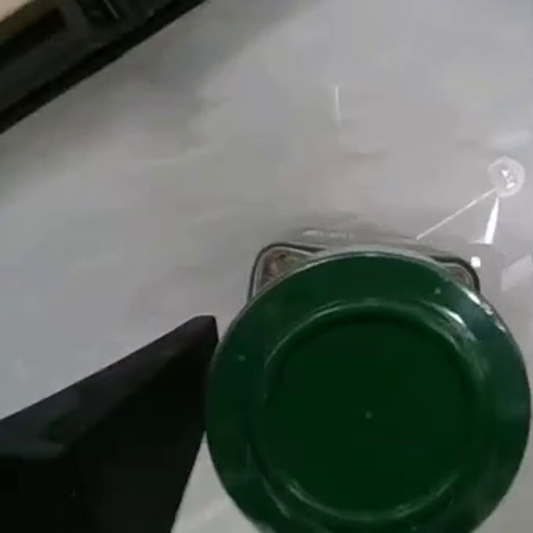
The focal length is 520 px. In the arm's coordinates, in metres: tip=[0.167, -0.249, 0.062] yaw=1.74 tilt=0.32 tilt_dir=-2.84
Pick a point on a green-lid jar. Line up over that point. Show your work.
Green-lid jar: pixel (366, 390)
Where the gripper would land: (386, 336)
Gap right in the picture: about -0.005 m
Gap up in the picture: about 0.001 m
Picture right, in the arm's axes = (cos(yaw), sin(yaw)) = (cos(1.74), sin(1.74)) = (-0.168, 0.986)
Picture up, in the arm's axes = (-sin(yaw), cos(yaw)) = (-0.986, -0.168)
Move = gap right * picture right + gap up * picture up = -0.005 * (-0.168, 0.986) + 0.001 * (-0.986, -0.168) = (0.000, -0.005) m
Target = tip + move = (0.167, -0.249) + (0.000, -0.005) = (0.167, -0.254) m
Distance to move = sqrt(0.000^2 + (-0.005)^2) = 0.005 m
Lined up to begin with (within 0.02 m)? 0.005 < 0.02, so yes
